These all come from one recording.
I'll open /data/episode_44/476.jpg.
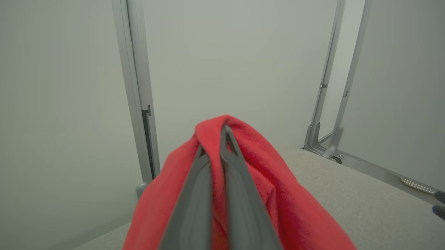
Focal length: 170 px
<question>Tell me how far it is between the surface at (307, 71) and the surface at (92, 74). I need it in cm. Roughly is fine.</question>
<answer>About 94 cm</answer>
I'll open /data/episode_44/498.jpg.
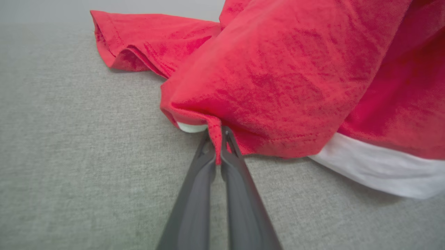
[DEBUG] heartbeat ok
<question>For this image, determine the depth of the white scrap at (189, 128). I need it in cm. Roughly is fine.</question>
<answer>About 11 cm</answer>
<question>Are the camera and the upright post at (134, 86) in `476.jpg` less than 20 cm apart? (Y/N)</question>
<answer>N</answer>
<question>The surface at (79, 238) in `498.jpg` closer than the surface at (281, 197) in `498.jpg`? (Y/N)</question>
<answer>Y</answer>
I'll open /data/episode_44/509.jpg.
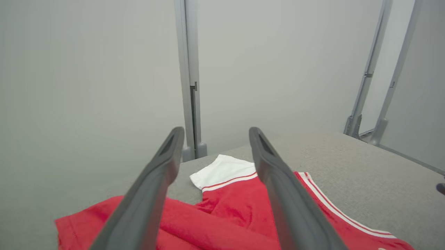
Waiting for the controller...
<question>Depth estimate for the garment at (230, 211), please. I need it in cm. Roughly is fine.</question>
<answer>About 25 cm</answer>
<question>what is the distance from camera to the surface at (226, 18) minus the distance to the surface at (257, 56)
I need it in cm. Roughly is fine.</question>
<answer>About -10 cm</answer>
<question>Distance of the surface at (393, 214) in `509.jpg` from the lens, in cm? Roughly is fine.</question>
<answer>About 27 cm</answer>
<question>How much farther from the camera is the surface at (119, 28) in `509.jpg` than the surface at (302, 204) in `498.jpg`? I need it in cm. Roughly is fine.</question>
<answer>36 cm</answer>
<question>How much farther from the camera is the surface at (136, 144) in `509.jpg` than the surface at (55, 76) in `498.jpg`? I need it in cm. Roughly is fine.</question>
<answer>45 cm</answer>
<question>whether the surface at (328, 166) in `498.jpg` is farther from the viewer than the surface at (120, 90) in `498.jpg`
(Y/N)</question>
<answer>N</answer>
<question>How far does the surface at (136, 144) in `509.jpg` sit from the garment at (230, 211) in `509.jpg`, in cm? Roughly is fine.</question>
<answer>About 48 cm</answer>
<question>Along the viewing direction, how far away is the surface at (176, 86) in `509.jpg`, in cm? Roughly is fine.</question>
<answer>About 59 cm</answer>
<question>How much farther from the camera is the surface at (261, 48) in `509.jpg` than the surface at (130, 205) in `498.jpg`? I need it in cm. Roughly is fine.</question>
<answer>56 cm</answer>
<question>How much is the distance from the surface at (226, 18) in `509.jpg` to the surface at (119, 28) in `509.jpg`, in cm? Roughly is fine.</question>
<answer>About 33 cm</answer>
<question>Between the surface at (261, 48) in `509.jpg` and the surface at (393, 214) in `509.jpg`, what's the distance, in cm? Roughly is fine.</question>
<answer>About 60 cm</answer>
